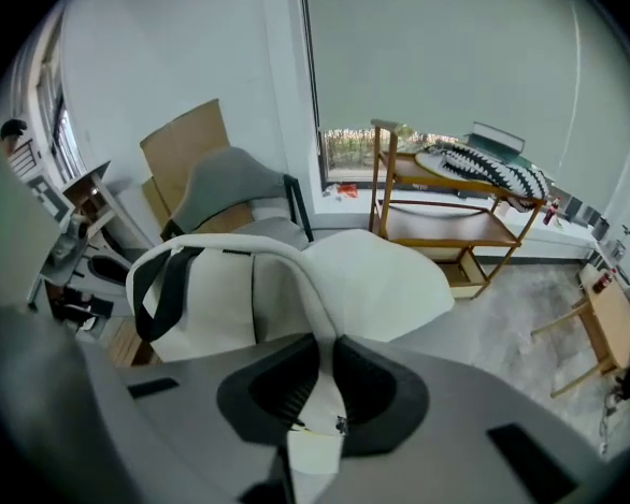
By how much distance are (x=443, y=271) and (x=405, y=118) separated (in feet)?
2.834

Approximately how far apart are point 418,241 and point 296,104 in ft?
2.180

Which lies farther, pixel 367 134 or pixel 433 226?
pixel 367 134

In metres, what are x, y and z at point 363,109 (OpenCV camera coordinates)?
(0.217, -0.667, 0.589)

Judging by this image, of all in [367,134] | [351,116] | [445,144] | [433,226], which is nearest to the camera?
[445,144]

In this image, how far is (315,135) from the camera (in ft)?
2.323

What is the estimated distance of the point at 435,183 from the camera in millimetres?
346

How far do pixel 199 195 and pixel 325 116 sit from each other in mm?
677

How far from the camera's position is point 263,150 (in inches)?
25.42

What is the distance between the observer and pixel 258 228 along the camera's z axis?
27.30 inches

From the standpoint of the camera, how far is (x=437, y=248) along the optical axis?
80.3 centimetres

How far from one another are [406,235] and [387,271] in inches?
6.43

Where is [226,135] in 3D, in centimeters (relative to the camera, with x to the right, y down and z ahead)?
(-40.6, -52.3, 59.7)

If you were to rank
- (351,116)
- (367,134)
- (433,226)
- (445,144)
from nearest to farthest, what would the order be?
(445,144), (433,226), (351,116), (367,134)

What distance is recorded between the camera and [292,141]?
1.909 feet

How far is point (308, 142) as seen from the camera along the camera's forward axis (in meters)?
0.610

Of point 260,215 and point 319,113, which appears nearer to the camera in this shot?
point 319,113

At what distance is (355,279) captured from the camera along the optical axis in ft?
1.523

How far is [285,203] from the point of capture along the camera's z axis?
80.3 centimetres

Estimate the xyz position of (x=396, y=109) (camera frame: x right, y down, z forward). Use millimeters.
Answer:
(364, -665, 551)

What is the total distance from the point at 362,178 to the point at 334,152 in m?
0.234

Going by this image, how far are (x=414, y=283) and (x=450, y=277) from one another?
60.1cm

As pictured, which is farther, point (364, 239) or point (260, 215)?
point (260, 215)
